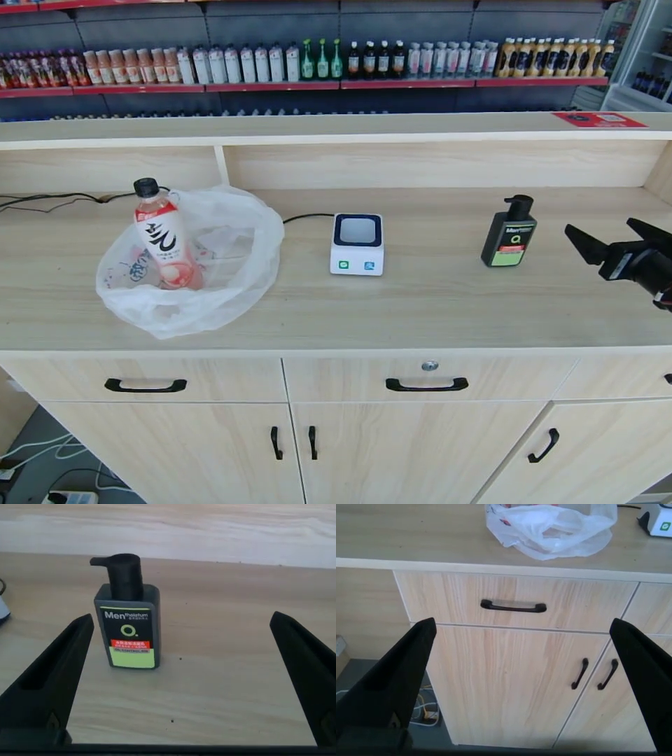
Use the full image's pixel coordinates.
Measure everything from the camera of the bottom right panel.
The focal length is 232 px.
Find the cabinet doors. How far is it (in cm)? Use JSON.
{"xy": [515, 693], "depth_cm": 68.3}
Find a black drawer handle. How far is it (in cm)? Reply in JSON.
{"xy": [513, 607], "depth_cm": 45.5}
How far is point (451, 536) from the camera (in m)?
0.466
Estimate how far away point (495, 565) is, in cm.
39.3
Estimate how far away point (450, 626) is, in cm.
49.4
